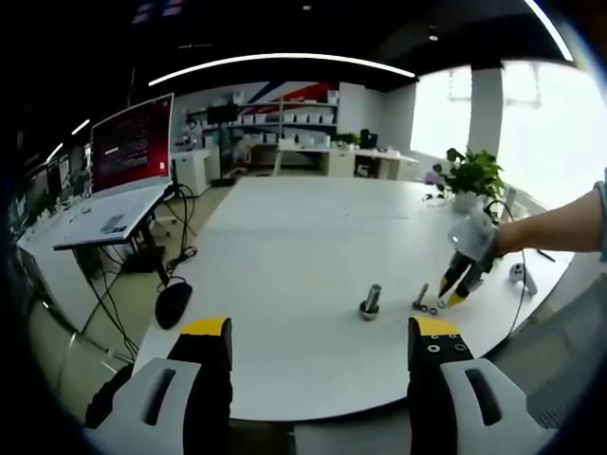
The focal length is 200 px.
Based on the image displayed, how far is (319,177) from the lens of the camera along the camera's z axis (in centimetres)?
119.7

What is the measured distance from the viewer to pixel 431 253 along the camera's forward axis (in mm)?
520

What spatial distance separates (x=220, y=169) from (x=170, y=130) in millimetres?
3565

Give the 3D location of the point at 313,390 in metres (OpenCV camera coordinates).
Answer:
(-0.003, 0.217, 0.212)

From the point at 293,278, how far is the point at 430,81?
4.671 m

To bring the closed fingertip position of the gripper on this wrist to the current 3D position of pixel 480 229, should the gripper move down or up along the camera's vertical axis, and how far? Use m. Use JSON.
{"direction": "up", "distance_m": 0.052}

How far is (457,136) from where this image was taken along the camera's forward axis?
98.17 inches

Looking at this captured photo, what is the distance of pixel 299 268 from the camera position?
448 mm

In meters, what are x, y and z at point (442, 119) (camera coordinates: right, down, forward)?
(2.358, -2.073, 2.774)

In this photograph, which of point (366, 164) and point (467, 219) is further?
point (366, 164)

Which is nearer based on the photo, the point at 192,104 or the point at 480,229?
the point at 480,229

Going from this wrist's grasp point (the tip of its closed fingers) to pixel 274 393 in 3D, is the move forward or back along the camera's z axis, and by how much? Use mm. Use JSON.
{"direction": "forward", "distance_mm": 78}

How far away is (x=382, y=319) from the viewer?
32.5 cm

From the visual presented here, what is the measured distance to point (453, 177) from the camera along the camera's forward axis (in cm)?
82.3

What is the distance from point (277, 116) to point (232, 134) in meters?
1.293

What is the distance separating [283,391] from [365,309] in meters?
0.194

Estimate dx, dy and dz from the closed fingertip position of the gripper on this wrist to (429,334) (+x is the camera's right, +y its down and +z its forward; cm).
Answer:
(6.1, 0.2, -4.3)

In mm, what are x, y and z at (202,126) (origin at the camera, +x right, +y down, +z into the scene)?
(-2947, -2716, 4097)

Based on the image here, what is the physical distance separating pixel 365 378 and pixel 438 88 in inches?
176.74

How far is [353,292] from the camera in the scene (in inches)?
15.30

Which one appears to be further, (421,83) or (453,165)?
(421,83)

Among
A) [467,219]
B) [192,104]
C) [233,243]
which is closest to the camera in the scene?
[467,219]

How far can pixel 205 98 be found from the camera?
4.168 meters

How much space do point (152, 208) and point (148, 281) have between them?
1.551 m

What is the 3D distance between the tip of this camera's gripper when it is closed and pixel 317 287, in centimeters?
28.1

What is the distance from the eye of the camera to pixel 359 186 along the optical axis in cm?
109.2

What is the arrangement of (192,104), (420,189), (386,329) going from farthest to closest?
(192,104), (420,189), (386,329)
